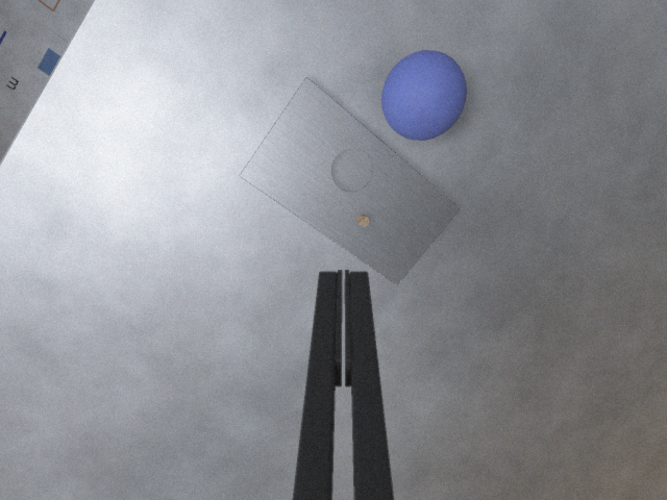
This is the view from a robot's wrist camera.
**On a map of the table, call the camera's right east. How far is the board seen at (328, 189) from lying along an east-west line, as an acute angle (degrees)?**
~37°

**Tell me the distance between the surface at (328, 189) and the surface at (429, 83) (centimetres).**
~10.1 centimetres

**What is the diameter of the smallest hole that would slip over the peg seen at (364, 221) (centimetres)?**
~0.9 centimetres

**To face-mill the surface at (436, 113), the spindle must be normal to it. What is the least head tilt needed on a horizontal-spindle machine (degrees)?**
~66°

